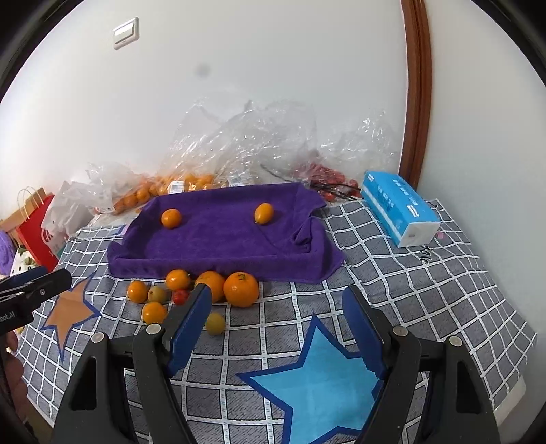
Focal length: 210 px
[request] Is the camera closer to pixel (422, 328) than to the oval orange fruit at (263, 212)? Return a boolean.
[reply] True
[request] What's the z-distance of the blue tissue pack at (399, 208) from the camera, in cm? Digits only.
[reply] 29.0
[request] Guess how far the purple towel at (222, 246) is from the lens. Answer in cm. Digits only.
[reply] 33.4
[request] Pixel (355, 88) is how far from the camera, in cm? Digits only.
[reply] 42.9
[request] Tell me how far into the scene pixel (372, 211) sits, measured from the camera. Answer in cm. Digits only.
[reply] 36.5
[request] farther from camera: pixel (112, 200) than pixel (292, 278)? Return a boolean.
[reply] True
